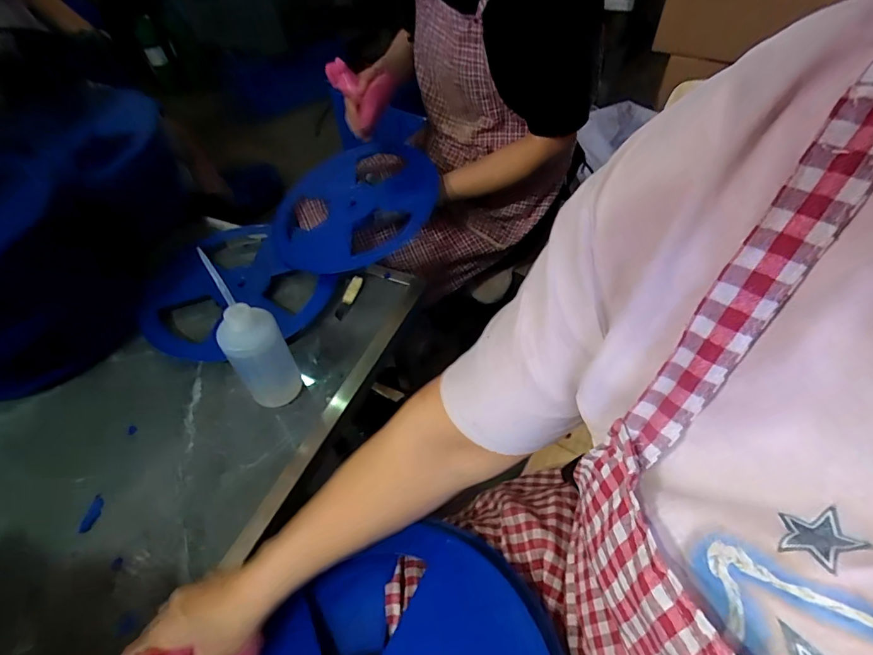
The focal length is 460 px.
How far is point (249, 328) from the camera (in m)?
0.555
